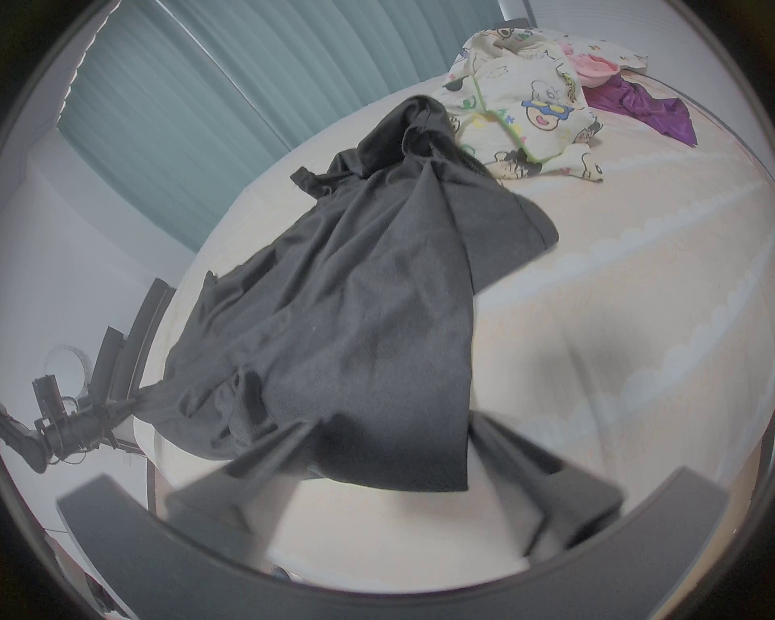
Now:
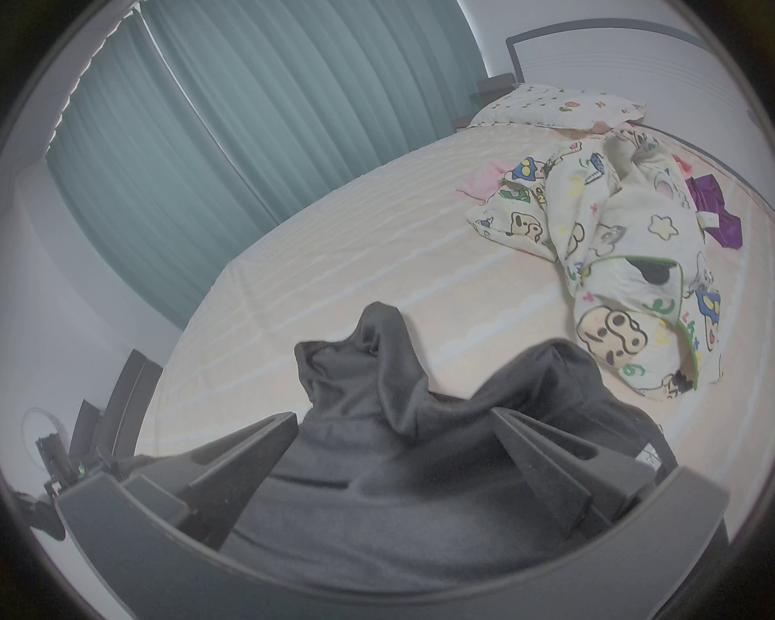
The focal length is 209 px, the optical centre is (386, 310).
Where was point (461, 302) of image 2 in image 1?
hidden
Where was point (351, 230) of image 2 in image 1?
[343, 139]
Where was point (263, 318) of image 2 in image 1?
[270, 201]
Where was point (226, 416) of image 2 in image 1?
[234, 257]
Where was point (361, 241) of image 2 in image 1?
[346, 143]
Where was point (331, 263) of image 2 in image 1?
[322, 160]
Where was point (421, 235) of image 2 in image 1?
hidden
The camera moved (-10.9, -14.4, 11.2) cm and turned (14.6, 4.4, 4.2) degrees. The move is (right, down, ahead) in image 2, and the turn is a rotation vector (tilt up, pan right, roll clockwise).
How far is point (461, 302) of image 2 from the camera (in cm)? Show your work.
Match in image 1: hidden, so can't triangulate
Depth ~ 19.9 cm
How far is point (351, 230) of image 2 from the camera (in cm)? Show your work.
Match in image 1: (343, 139)
Lens distortion: too large to triangulate
Depth ~ 44.3 cm
